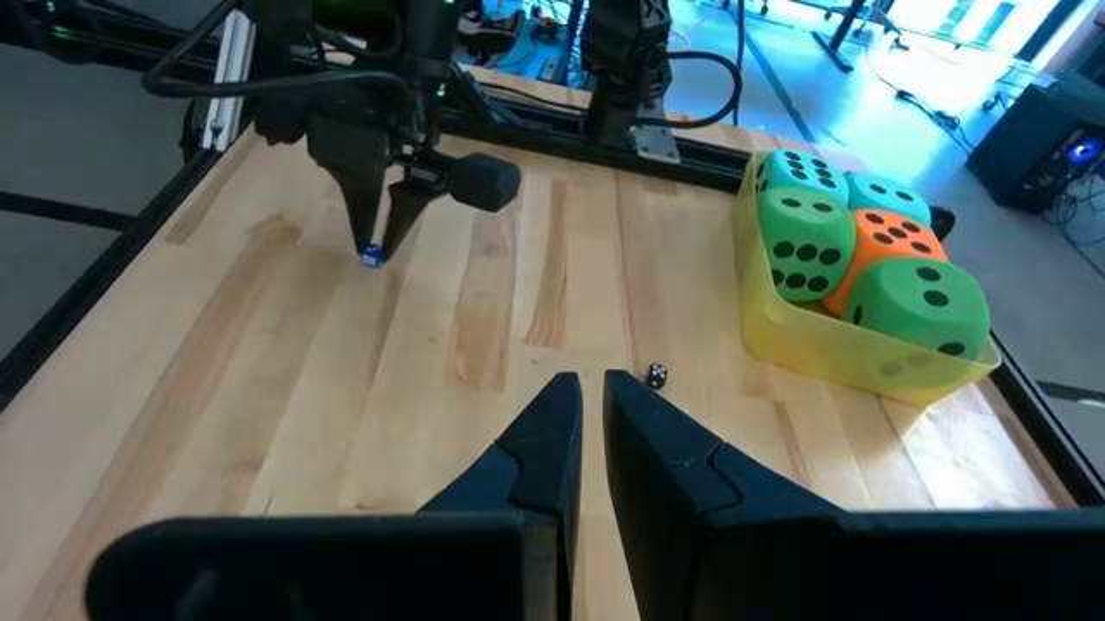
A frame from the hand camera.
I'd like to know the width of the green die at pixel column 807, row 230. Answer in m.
0.076m
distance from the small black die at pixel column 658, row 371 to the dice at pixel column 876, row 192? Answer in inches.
12.1in
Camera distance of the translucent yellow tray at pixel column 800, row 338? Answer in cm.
45.1cm
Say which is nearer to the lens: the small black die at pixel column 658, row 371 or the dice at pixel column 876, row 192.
the small black die
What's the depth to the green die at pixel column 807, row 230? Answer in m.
0.469m
